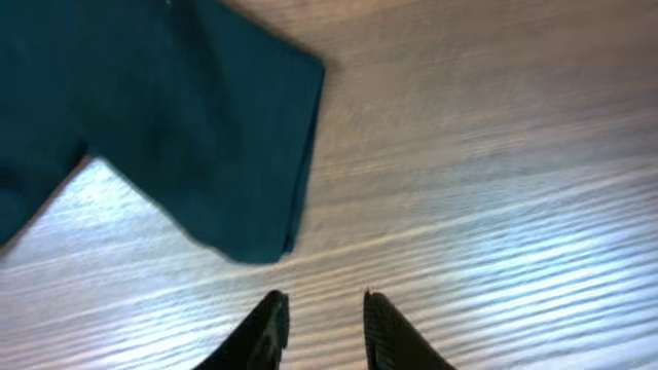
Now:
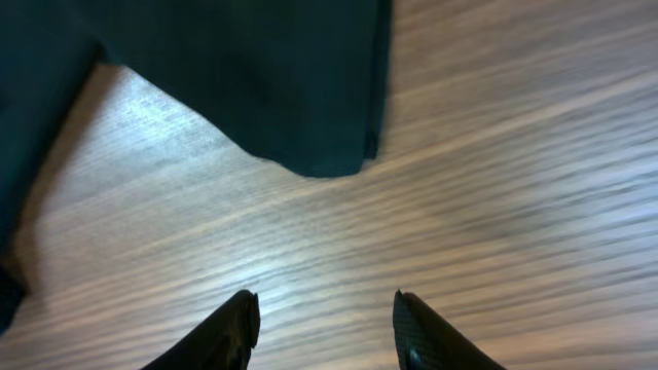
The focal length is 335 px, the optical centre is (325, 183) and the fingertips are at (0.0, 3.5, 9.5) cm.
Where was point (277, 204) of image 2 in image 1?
[207, 283]
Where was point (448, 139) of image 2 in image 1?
[344, 245]
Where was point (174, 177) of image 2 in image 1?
[117, 254]
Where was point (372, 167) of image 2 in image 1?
[288, 260]
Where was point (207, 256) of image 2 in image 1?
[136, 326]
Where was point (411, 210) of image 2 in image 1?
[315, 295]
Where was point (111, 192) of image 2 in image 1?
[49, 263]
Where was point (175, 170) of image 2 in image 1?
[120, 248]
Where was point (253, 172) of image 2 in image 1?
[191, 255]
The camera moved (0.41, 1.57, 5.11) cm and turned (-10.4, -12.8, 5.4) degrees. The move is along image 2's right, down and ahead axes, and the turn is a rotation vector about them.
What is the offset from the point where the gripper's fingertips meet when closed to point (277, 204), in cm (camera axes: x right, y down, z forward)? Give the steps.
Match in image 1: (207, 283)
Lens distortion: small
Without the rotation = (207, 283) rotated by (10.4, 12.8, -5.4) degrees = (295, 223)
Shift in y = 223 − 204 = 19 px
Pixels from centre = 223 − 183 = 40 px
Depth = (focal length × move down − pixels from centre × move ahead) ÷ shift = (335 × 1.57 − 40 × 5.11) ÷ 19 = (525.95 − 204.4) ÷ 19 = 321.55 ÷ 19 = 16.9 cm
Right of the camera = (x − centre x) × depth ÷ focal length = (277 − 325) × 16.9 ÷ 335 = -2.4 cm
Down from the camera = (y − centre y) × depth ÷ focal length = (204 − 183) × 16.9 ÷ 335 = 1.1 cm
Offset = (right, down, depth) − fingertips = (-2.4, 1.1, 16.9) − (0.0, 3.5, 9.5) = (-2.4, -2.4, 7.4) cm
Would the fingertips close on that exact spot? no
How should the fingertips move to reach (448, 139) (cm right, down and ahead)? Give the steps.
Match in image 1: (344, 245)
Lens distortion: small
Without the rotation = (344, 245) rotated by (10.4, 12.8, -5.4) degrees = (424, 179)
Shift in y = 179 − 139 = 40 px
Pixels from centre = 179 − 183 = -4 px
Depth = (focal length × move down − pixels from centre × move ahead) ÷ shift = (335 × 1.57 − (-4) × 5.11) ÷ 40 = (525.95 − (-20.44)) ÷ 40 = 546.39 ÷ 40 = 13.7 cm
Right of the camera = (x − centre x) × depth ÷ focal length = (448 − 325) × 13.7 ÷ 335 = 5.0 cm
Down from the camera = (y − centre y) × depth ÷ focal length = (139 − 183) × 13.7 ÷ 335 = -1.8 cm
Offset = (right, down, depth) − fingertips = (5.0, -1.8, 13.7) − (0.0, 3.5, 9.5) = (5.0, -5.3, 4.2) cm
Would the fingertips close on that exact spot? no
